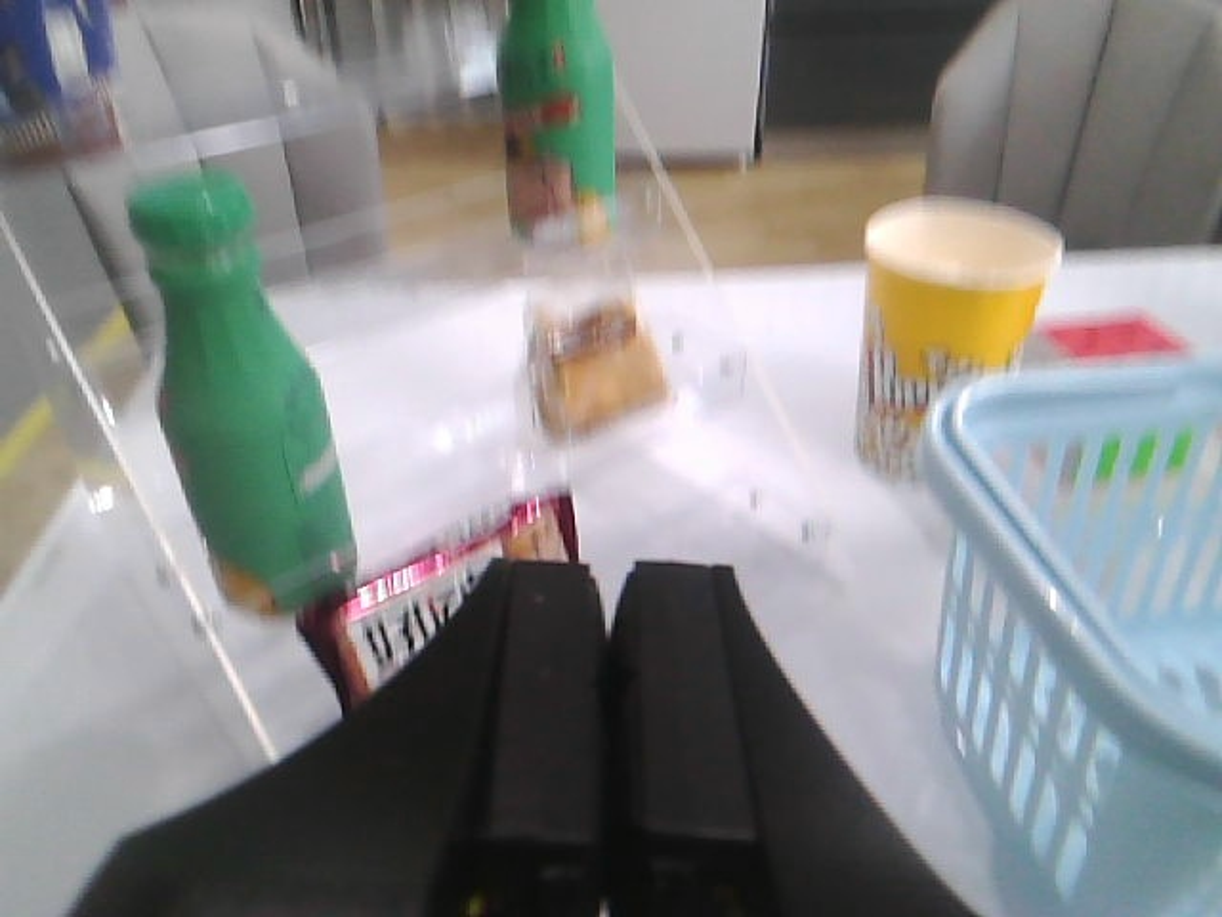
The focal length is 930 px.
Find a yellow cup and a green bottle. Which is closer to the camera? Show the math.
Yellow cup: at (978, 249), depth ≈ 62.2 cm
Green bottle: at (239, 405), depth ≈ 37.3 cm
Compare the depths: 37.3 < 62.2
Closer to the camera: green bottle
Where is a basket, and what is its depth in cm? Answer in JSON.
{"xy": [1075, 478], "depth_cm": 46.8}
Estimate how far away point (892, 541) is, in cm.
62.7
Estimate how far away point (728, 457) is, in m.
0.706
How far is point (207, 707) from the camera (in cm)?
52.6
